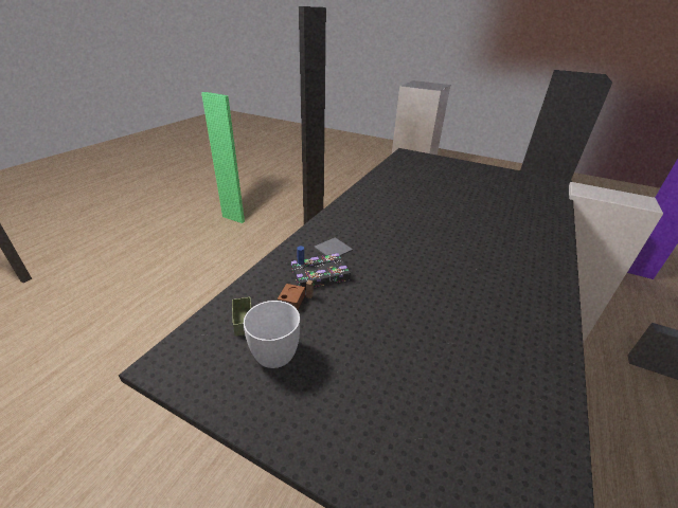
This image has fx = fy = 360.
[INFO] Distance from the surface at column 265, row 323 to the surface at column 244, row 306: 14 centimeters
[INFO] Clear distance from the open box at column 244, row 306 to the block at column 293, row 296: 7 centimeters
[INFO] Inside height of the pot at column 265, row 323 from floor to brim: 11 centimeters
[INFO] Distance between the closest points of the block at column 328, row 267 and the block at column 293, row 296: 2 centimeters
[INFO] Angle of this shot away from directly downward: 56°
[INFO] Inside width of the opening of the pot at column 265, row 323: 13 centimeters
